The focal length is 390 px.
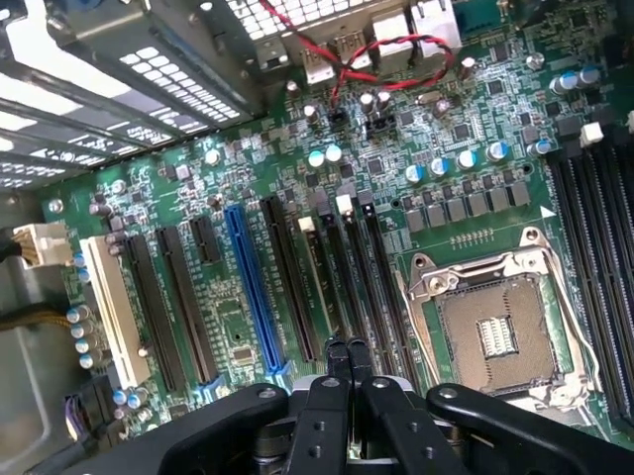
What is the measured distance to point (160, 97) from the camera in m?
0.150

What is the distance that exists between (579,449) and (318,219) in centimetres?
14.9

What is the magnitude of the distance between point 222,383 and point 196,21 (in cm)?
18.0

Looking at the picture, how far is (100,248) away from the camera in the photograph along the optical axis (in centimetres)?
21.2

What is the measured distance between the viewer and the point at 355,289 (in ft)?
0.674

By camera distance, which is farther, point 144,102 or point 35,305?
point 35,305

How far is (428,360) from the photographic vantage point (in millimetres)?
205

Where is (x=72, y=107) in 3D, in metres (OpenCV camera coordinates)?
(-0.091, -0.050, 0.144)

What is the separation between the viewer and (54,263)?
216 mm

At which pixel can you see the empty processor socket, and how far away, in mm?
[500,332], 200 mm

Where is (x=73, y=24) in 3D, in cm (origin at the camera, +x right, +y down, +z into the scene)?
(-6.4, -5.8, 10.2)

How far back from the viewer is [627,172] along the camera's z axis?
7.24 inches

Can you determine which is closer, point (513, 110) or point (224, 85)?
point (224, 85)

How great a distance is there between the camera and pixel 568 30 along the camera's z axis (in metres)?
0.188

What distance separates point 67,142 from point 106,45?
0.088 meters

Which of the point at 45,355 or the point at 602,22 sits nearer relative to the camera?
the point at 602,22

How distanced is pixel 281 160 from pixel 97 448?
169 millimetres

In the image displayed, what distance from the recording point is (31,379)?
0.205m
